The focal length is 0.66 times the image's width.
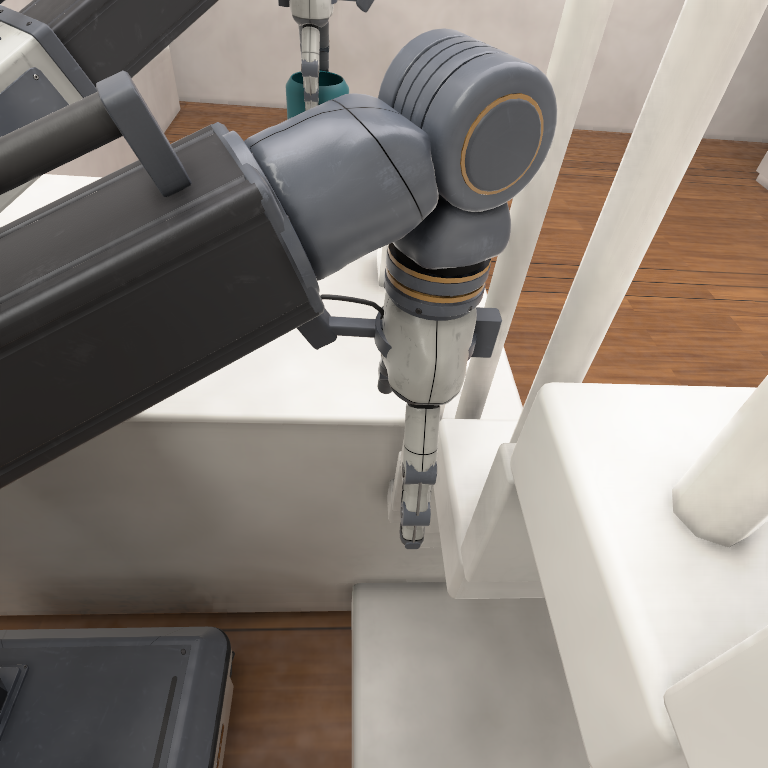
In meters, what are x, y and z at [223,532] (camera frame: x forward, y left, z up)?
(1.053, 0.325, -0.301)

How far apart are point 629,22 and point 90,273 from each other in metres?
4.806

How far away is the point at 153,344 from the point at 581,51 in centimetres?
31.4

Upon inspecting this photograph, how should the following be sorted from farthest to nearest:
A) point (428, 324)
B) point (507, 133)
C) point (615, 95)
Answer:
1. point (615, 95)
2. point (428, 324)
3. point (507, 133)

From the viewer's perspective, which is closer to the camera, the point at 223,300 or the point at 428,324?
the point at 223,300

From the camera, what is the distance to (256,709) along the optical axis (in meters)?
1.200

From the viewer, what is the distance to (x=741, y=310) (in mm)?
2554

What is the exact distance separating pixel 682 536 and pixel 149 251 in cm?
22.4

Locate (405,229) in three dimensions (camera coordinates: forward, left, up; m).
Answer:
(0.237, -0.010, 0.071)

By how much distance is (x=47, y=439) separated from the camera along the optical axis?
217mm

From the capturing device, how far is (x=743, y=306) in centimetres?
258.1

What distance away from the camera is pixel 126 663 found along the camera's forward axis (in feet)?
3.327

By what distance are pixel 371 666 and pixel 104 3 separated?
1.174 meters

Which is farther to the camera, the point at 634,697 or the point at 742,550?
the point at 742,550

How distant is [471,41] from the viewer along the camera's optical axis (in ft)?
0.745

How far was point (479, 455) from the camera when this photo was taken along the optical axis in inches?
18.86

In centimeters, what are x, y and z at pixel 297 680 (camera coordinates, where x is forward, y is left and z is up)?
(124.9, 20.8, -71.3)

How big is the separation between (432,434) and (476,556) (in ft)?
0.330

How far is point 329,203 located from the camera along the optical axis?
209 millimetres

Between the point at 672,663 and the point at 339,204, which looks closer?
the point at 672,663

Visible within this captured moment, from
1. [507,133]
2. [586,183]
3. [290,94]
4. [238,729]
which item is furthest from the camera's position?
[586,183]

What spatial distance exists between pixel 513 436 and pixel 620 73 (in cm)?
468.1

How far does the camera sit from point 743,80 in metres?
4.076
